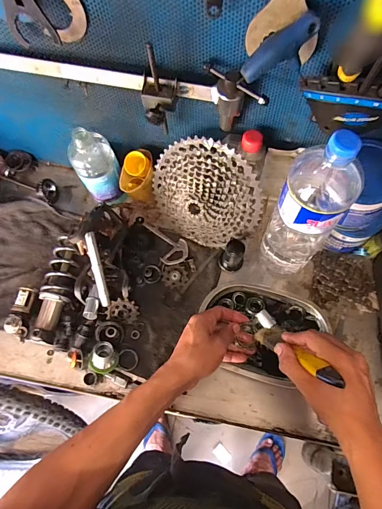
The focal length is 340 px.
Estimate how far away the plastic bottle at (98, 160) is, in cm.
61.5
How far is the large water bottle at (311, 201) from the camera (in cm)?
50.0
